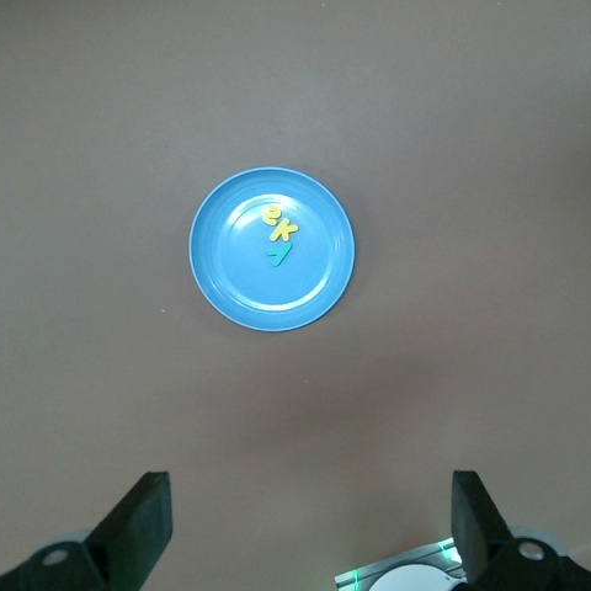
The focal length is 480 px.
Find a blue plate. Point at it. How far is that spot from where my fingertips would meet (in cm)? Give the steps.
Where the fingertips would meet: pixel (313, 481), depth ~ 16.4 cm
Blue plate: pixel (270, 237), depth ~ 59.0 cm
Forward = object depth - fingertip depth = 59.0 - 16.4 = 42.6 cm
Right of the fingertips ~ -8.0 cm
Down from the fingertips ~ -14.1 cm
Straight-line distance = sqrt(forward**2 + right**2 + down**2) = sqrt(42.6**2 + (-8.0)**2 + (-14.1)**2) = 45.6 cm
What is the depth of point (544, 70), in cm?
59.6
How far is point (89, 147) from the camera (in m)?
0.562
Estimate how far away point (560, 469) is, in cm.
68.3
